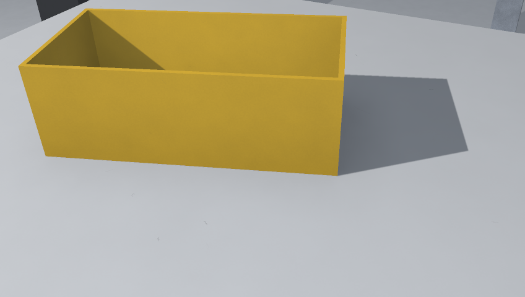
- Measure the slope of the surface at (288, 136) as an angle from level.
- ~90 deg
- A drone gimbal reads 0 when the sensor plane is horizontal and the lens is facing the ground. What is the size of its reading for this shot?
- ~56 deg
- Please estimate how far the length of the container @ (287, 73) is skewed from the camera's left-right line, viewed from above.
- ~8 deg
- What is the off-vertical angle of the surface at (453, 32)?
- ~90 deg
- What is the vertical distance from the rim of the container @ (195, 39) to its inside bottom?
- ~6 cm
